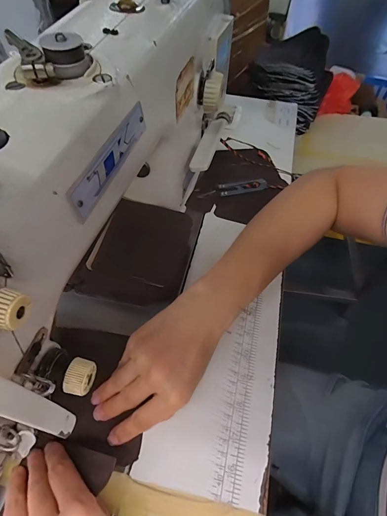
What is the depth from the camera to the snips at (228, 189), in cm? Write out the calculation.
Edge pixels: (197, 195), (268, 186)
True span across the line of sight ≈ 10.4 cm
Span in pixels = √((268 − 197)² + (195 − 186)²) = 72 px
Focal length ≈ 310 px
Depth = focal length × true span / span in pixels = 310 × 10.4 / 72 = 44.8 cm
